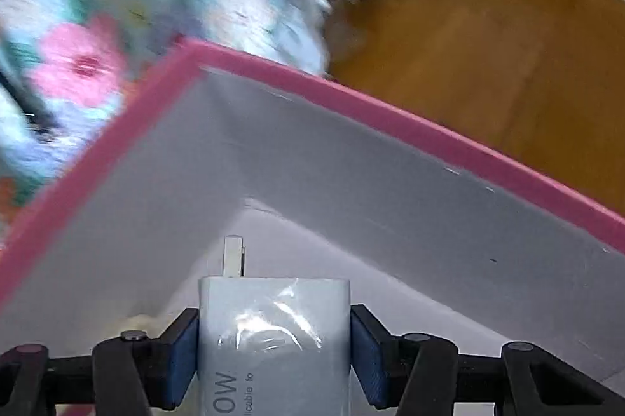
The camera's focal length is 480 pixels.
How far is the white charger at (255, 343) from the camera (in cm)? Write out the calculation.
Physical size ≈ 4.2 cm
Endpoints: (198, 343), (350, 345)
Apparent size = √((350 - 198)² + (345 - 343)²) = 152 px
Distance = focal length · physical size / apparent size = 480 · 4.2 / 152 = 13.3 cm
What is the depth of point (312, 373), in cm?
12.4
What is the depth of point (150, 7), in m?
0.746
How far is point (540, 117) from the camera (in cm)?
108.8
